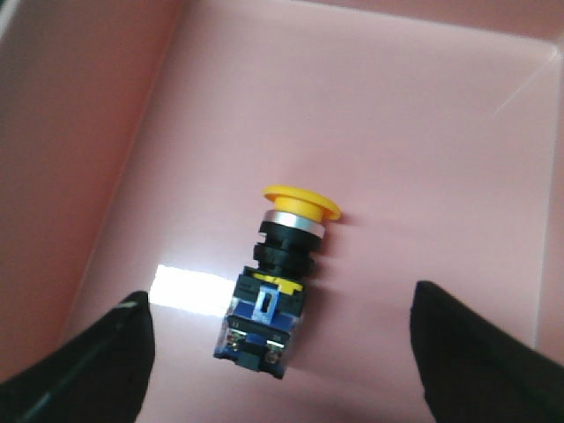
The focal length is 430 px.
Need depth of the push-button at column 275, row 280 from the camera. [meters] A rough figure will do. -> 0.19
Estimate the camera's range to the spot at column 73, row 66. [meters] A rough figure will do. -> 0.19
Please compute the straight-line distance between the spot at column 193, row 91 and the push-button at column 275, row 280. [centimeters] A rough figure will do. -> 13
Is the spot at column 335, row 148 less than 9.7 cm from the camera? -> No
